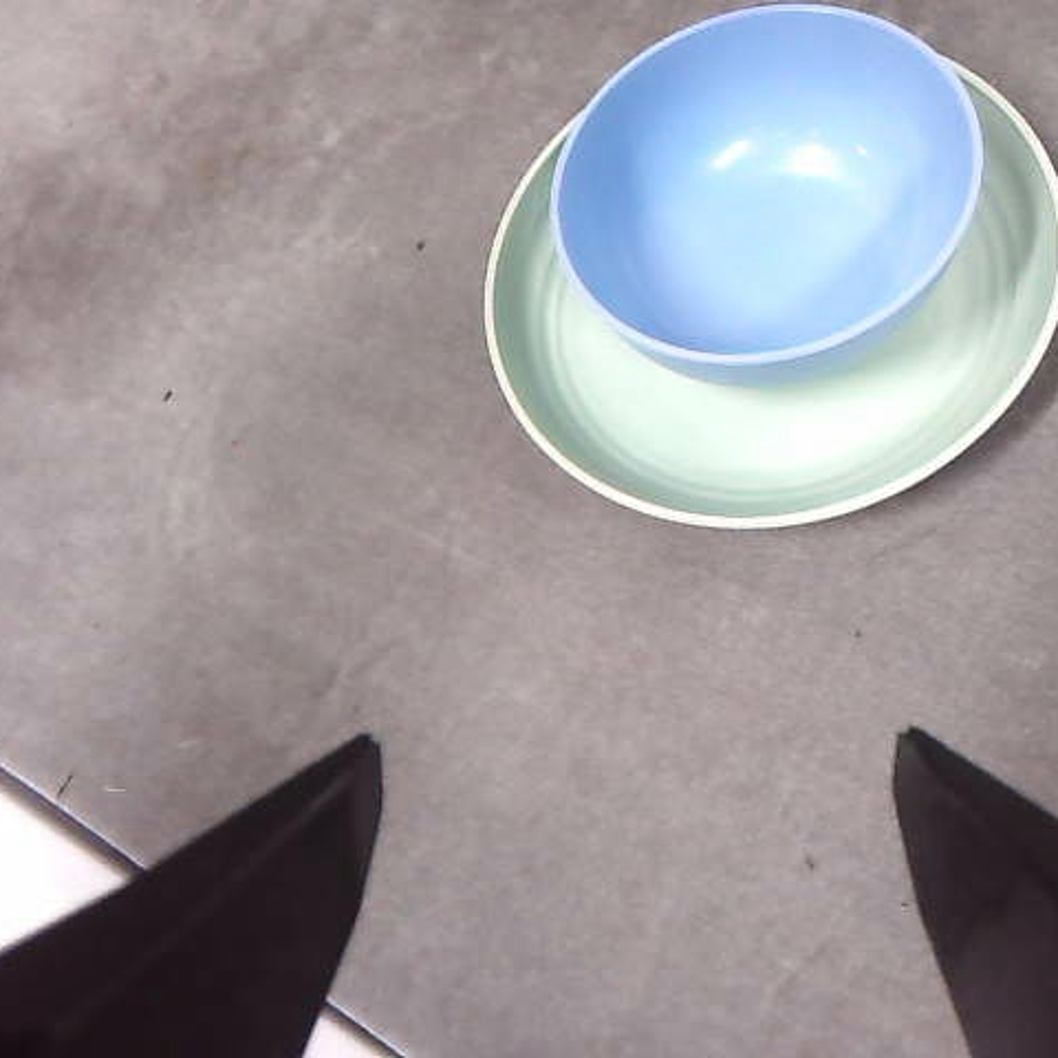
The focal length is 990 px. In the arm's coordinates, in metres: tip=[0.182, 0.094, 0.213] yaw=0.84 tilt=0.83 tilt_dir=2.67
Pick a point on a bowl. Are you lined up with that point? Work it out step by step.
Bowl: pixel (763, 179)
Where the gripper would land if lowered straight down: (813, 891)
Error right in the picture: about 0.000 m
Error up in the picture: about 0.259 m
Picture right, in the arm's axes = (cos(yaw), sin(yaw)) = (cos(0.84), sin(0.84)) = (0.667, 0.745)
Picture up, in the arm's axes = (-sin(yaw), cos(yaw)) = (-0.745, 0.667)
Move = error right * picture right + error up * picture up = 0.000 * (0.667, 0.745) + 0.259 * (-0.745, 0.667) = (-0.193, 0.173) m
Goal = tip + move = (0.182, 0.094) + (-0.193, 0.173) = (-0.011, 0.267) m
Length of the move = sqrt((-0.193)^2 + 0.173^2) = 0.259 m
Lined up (within 0.02 m)? 0.259 >= 0.02, so no
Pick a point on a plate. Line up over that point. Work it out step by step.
Plate: pixel (796, 441)
Where the gripper would land if lowered straight down: (813, 891)
Error right in the picture: about 0.006 m
Error up in the picture: about 0.145 m
Picture right, in the arm's axes = (cos(yaw), sin(yaw)) = (cos(0.84), sin(0.84)) = (0.667, 0.745)
Picture up, in the arm's axes = (-sin(yaw), cos(yaw)) = (-0.745, 0.667)
Move = error right * picture right + error up * picture up = 0.006 * (0.667, 0.745) + 0.145 * (-0.745, 0.667) = (-0.104, 0.101) m
Goal = tip + move = (0.182, 0.094) + (-0.104, 0.101) = (0.078, 0.195) m
Length of the move = sqrt((-0.104)^2 + 0.101^2) = 0.145 m
Lined up already (within 0.02 m)? 0.145 >= 0.02, so no
